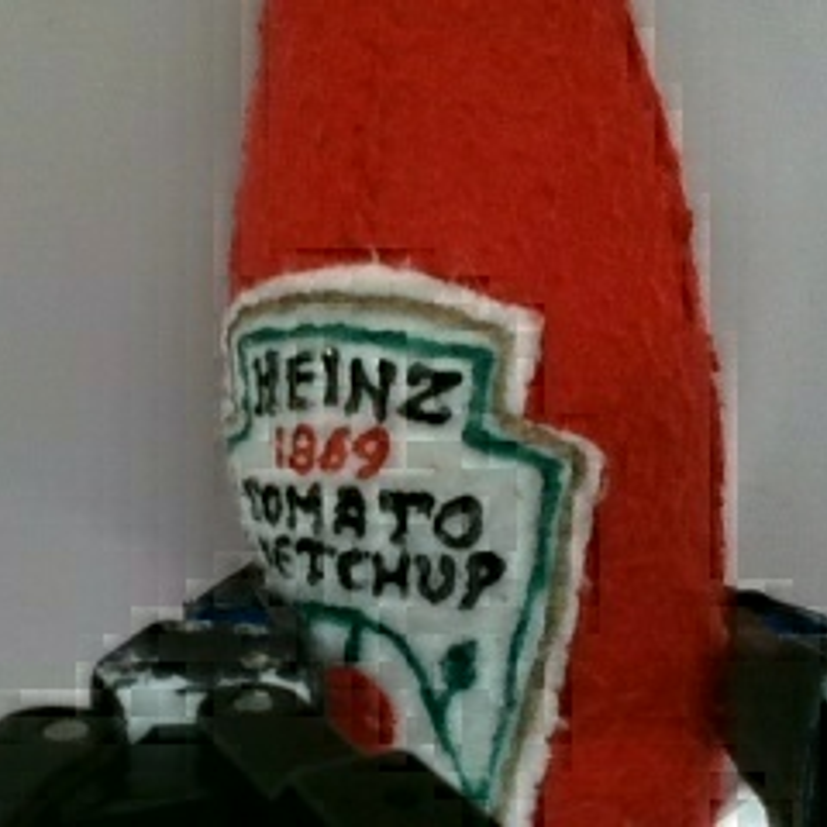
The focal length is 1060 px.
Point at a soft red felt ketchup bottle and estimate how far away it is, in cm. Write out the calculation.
Pixel: (487, 346)
Opposite edges: (229, 413), (718, 413)
Apparent size = 718 − 229 = 489 px
Actual size ≈ 6.9 cm
Distance = focal length × actual size / apparent size = 1060 × 6.9 / 489 = 15.0 cm
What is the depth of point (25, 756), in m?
0.098
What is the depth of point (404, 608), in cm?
14.1
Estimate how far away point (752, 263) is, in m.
0.182
